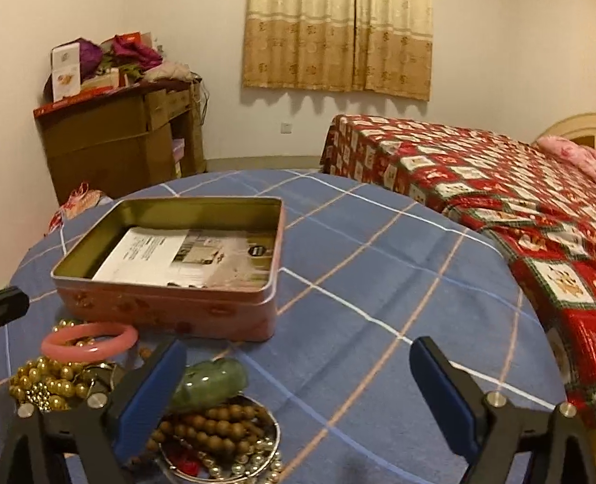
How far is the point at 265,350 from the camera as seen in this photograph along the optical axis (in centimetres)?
19.5

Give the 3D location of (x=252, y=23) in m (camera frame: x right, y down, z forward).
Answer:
(-0.324, -1.613, 1.670)

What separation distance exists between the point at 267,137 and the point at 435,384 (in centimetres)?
237.8

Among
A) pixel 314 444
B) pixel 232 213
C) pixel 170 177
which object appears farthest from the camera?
pixel 170 177

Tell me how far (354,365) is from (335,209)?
23.6 cm

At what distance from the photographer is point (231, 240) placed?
312 millimetres

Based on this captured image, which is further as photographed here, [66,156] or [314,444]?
[66,156]

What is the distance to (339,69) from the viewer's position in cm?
191.9

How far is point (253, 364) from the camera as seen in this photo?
0.184m

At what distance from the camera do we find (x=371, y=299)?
242 mm

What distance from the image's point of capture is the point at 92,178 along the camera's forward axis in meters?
1.073

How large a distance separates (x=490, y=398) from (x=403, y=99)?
2569 millimetres

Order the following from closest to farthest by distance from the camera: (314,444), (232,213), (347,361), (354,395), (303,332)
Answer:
(314,444), (354,395), (347,361), (303,332), (232,213)

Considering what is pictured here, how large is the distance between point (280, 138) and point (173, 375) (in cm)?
236.8

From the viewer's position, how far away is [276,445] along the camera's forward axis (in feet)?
0.408

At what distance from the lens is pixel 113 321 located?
0.653 feet

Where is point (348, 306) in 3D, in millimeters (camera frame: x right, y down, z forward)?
(42, 54, 235)

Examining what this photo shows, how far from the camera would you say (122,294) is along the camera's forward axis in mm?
183

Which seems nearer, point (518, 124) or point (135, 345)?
point (135, 345)

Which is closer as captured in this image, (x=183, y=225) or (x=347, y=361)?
(x=347, y=361)

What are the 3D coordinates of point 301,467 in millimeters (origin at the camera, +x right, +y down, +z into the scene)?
(2, 123, 124)

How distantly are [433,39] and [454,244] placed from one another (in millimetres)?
2496

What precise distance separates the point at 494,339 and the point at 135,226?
0.402 m
